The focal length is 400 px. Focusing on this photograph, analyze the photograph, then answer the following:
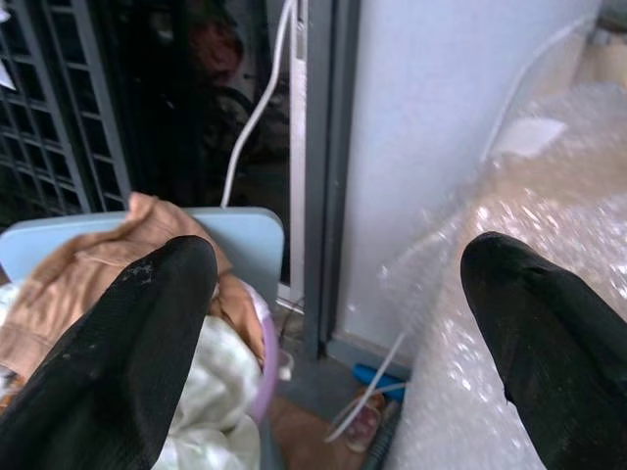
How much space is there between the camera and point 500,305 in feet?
0.280

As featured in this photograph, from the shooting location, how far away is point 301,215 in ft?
3.466

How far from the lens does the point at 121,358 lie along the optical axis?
58 mm

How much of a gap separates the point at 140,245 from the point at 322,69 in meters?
0.463

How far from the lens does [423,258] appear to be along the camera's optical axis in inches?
9.25

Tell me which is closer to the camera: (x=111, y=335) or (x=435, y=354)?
(x=111, y=335)

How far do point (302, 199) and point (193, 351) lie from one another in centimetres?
95.3

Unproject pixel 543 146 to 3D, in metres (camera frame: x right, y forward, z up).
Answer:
(0.118, 0.204, 0.047)

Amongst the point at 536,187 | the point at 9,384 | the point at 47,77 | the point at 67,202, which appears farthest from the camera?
the point at 67,202

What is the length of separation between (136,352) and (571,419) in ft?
0.228

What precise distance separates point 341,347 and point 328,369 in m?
0.087

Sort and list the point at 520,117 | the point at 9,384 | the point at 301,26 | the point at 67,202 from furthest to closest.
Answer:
the point at 67,202 > the point at 301,26 > the point at 9,384 > the point at 520,117

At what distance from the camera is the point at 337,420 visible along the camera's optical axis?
3.103 ft

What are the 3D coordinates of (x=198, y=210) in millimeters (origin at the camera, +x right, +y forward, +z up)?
(-162, 538, 36)

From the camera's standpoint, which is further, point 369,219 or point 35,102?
point 35,102

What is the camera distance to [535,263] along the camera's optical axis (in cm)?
8.0

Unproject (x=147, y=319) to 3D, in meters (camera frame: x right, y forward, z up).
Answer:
(-0.028, 0.065, -0.014)

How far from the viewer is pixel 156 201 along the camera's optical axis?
0.506 meters

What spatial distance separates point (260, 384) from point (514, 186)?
11.70 inches

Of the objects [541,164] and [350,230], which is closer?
[541,164]

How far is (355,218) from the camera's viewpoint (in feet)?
2.940

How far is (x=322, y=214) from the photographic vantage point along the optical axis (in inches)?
34.42

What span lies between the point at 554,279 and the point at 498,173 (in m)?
0.148
